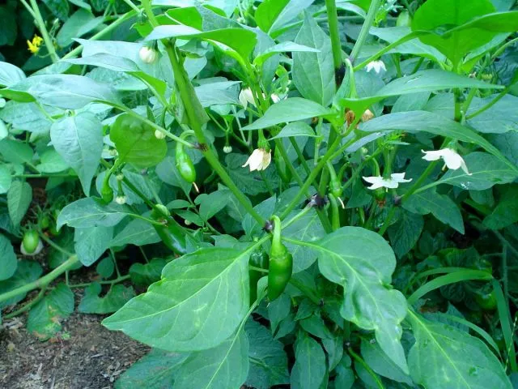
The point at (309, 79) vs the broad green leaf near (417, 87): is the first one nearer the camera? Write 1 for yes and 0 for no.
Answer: 0
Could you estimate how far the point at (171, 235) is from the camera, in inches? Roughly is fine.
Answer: It's about 25 inches away.
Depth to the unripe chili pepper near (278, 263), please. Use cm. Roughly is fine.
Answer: About 45 centimetres.
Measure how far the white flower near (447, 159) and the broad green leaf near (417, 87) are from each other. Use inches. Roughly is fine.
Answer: About 4 inches apart.
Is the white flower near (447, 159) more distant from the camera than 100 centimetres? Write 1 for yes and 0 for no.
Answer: 0
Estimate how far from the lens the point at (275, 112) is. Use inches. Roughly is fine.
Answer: It's about 17 inches away.
